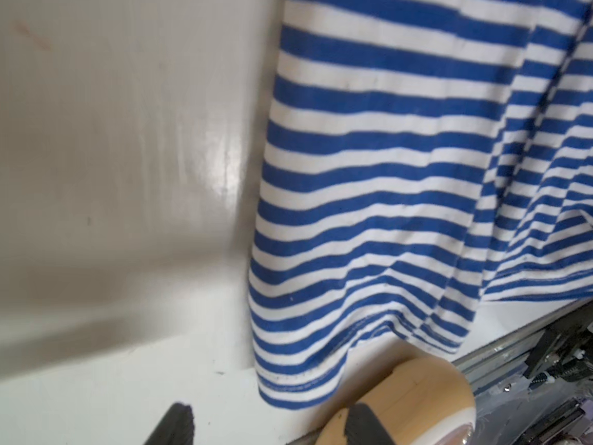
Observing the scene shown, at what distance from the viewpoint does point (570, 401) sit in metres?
0.652

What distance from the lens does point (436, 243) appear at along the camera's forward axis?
13.1 centimetres

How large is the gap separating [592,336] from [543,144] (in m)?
0.340

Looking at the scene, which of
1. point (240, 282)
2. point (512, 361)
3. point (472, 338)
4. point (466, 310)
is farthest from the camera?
point (512, 361)

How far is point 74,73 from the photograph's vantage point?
0.063m

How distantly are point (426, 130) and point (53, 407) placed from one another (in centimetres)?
13.5

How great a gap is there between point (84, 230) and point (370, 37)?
0.078 m

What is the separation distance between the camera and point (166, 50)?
7.0cm

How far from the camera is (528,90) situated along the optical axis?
0.129 metres

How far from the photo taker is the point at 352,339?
14.2 cm

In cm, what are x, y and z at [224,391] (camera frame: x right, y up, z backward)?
(-3.0, -6.5, -13.9)

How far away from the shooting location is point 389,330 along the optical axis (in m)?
0.179

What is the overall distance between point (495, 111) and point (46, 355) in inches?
5.75

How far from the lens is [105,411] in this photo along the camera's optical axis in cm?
11.0

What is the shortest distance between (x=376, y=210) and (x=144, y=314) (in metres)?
0.078

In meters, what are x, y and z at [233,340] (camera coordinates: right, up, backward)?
(-0.024, -0.041, -0.125)

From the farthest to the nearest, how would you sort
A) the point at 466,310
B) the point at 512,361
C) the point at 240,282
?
the point at 512,361
the point at 466,310
the point at 240,282

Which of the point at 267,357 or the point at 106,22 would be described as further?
the point at 267,357

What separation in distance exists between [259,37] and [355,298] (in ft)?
0.313

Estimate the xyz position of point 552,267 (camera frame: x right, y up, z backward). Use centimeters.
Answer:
(14.4, -2.4, -20.6)

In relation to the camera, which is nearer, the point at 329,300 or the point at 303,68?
the point at 303,68

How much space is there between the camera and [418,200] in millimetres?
121
